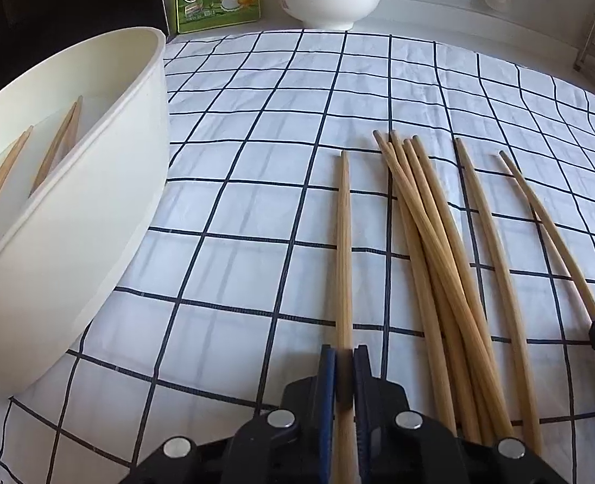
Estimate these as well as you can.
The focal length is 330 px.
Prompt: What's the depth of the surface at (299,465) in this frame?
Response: 6.3 cm.

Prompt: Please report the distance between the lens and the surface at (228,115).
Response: 23.9 cm.

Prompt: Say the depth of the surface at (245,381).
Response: 12.3 cm.

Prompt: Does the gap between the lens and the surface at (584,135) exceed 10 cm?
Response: Yes.

